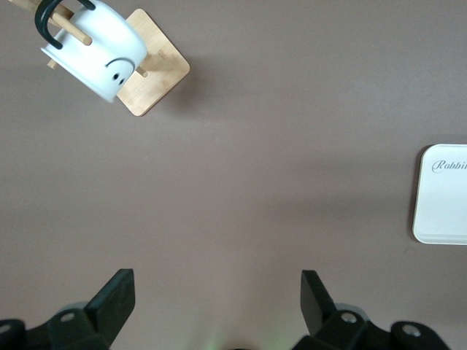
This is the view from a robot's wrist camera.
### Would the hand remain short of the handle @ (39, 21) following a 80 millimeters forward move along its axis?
Yes

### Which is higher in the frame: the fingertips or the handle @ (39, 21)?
The handle @ (39, 21)

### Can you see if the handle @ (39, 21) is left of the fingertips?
Yes

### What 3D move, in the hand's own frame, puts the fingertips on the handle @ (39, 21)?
189 millimeters left; 210 millimeters up; 140 millimeters forward

